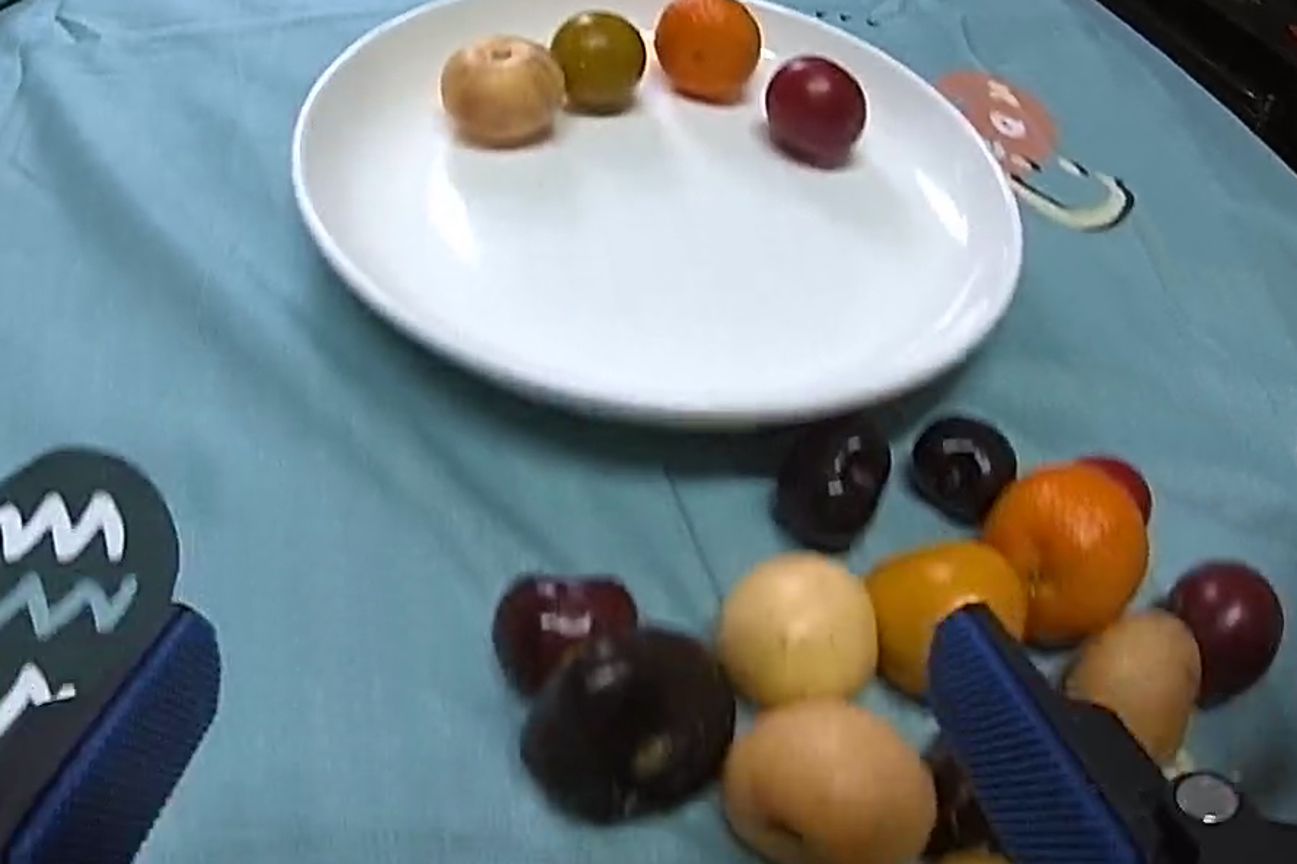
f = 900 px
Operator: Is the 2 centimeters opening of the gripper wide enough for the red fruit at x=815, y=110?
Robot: No
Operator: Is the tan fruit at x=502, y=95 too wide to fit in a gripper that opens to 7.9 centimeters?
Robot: No
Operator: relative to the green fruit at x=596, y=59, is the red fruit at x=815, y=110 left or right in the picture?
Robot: right
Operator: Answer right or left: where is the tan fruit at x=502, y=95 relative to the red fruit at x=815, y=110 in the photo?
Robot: left
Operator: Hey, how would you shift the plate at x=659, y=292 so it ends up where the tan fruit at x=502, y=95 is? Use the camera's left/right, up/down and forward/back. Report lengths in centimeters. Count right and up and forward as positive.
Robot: -5.3, +7.3, +2.8
